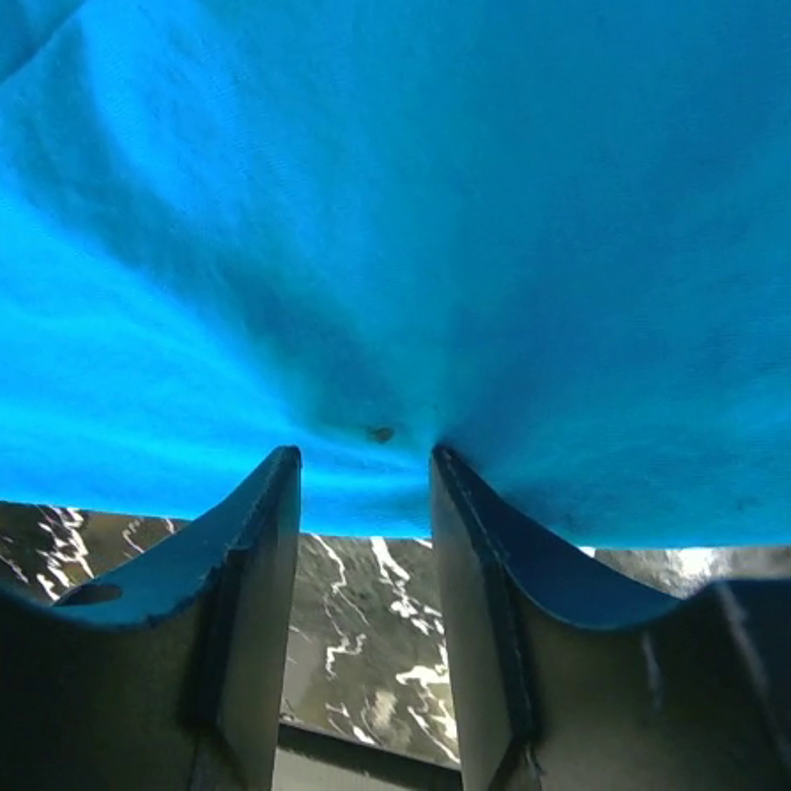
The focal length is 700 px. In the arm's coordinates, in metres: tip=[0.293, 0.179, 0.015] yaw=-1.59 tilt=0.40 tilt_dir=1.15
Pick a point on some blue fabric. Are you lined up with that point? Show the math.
Blue fabric: at (161, 215)
Spot straight below the gripper: (373, 445)
Gap right in the image ≈ -0.043 m
Gap up in the image ≈ 0.049 m
Image right, in the arm's axes = (cos(yaw), sin(yaw)) = (cos(-1.59), sin(-1.59)) = (-0.019, -1.000)
Image up, in the arm's axes = (-sin(yaw), cos(yaw)) = (1.000, -0.019)
Move = gap right · image right + gap up · image up = -0.043 · (-0.019, -1.000) + 0.049 · (1.000, -0.019) = (0.050, 0.042) m
Target = tip + move = (0.293, 0.179) + (0.050, 0.042) = (0.343, 0.221) m
Distance to move = √(0.050² + 0.042²) = 0.065 m
Lined up (within 0.02 m)? 0.065 ≥ 0.02, so no
